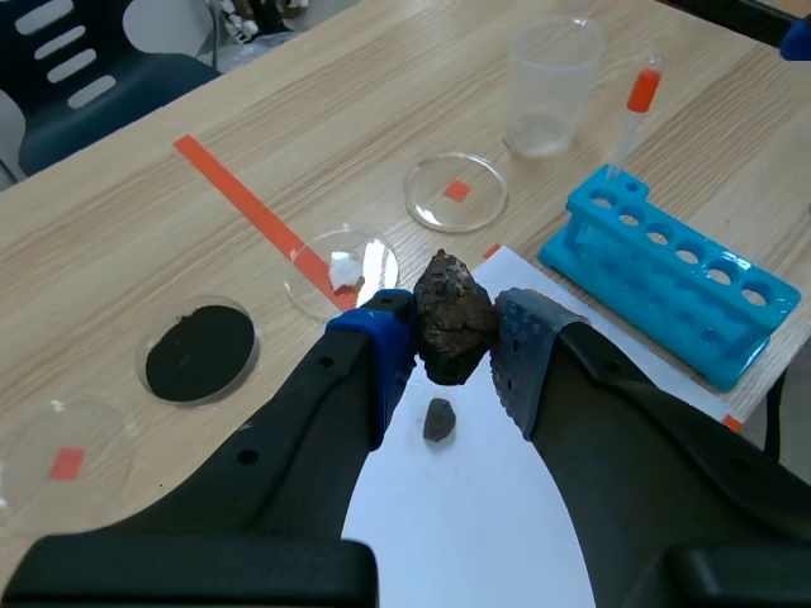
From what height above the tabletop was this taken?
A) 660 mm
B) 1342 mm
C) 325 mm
C
